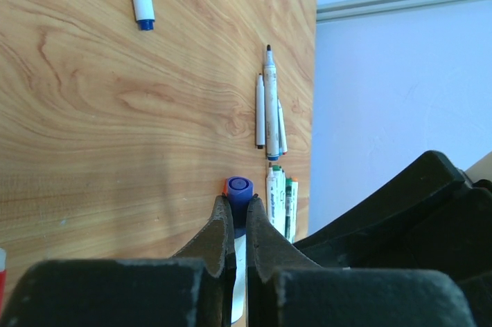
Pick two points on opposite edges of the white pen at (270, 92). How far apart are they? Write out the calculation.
Physical size ≈ 13.7 cm
Endpoints: (269, 45), (273, 160)
Size in pixels = √((273 - 269)² + (160 - 45)²) = 115 px
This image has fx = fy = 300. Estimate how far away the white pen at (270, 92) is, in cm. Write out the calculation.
Distance = focal length · physical size / size in pixels = 300 · 13.7 / 115 = 35.7 cm
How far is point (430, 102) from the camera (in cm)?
62.6
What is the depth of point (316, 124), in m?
0.711
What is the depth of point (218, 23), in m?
0.253
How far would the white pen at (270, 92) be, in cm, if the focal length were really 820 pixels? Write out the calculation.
Distance = focal length · physical size / size in pixels = 820 · 13.7 / 115 = 97.7 cm
